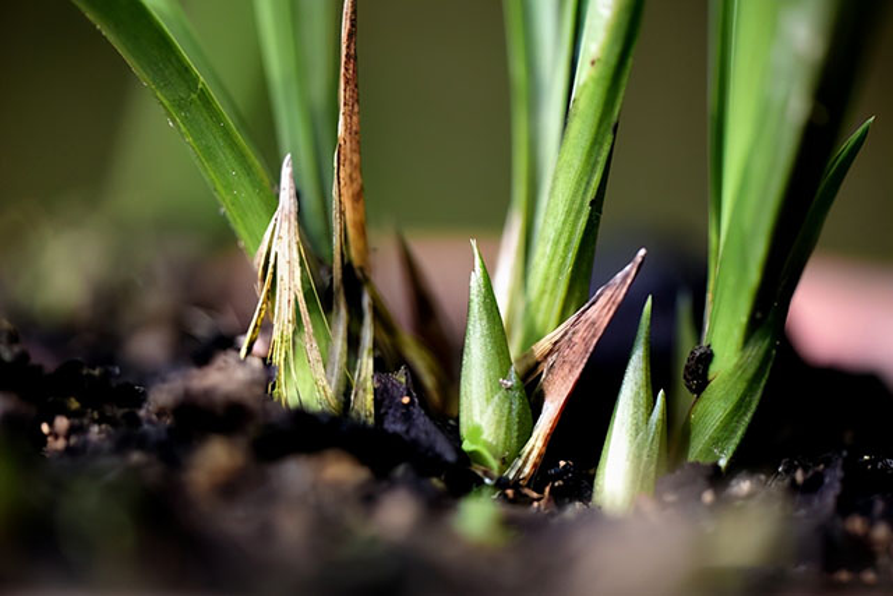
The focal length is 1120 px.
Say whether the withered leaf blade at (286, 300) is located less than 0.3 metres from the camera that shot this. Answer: yep
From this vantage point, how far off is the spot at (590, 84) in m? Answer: around 0.137 metres
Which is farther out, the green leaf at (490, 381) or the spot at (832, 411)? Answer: the spot at (832, 411)
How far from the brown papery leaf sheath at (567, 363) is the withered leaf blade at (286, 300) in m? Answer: around 0.037 metres
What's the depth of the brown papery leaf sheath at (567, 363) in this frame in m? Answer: around 0.146 metres
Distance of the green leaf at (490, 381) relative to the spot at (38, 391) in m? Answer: around 0.061 metres
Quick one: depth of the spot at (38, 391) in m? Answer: around 0.150 metres
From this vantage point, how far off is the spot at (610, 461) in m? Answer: around 0.143 metres
